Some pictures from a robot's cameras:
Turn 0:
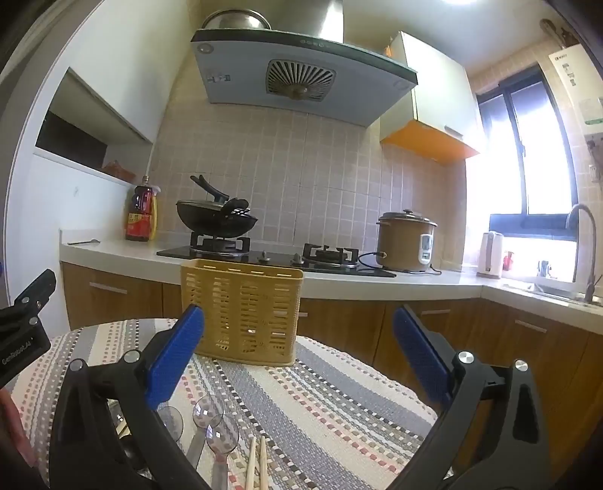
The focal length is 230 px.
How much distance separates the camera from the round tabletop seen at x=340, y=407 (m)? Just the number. 0.235
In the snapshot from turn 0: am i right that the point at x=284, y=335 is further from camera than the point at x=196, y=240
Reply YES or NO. NO.
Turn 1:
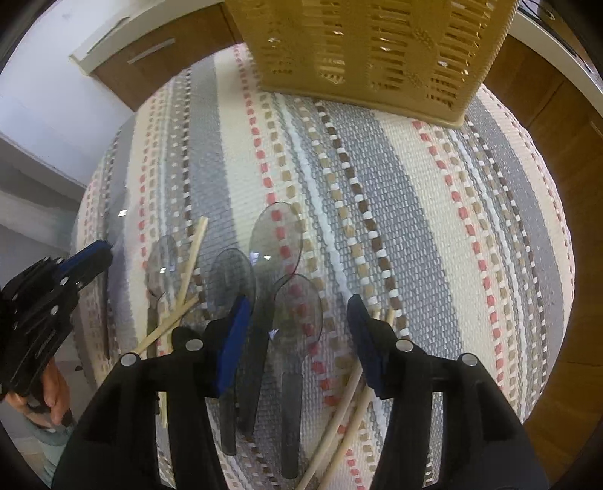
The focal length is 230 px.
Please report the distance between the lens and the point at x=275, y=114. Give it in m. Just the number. 0.173
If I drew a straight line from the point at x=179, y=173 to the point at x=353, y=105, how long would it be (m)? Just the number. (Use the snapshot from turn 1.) 0.160
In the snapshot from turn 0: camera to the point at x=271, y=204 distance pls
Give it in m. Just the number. 1.110
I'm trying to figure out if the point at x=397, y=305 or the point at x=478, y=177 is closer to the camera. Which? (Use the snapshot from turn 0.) point at x=397, y=305
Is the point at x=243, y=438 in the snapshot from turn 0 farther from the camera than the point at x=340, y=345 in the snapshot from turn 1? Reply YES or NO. YES.
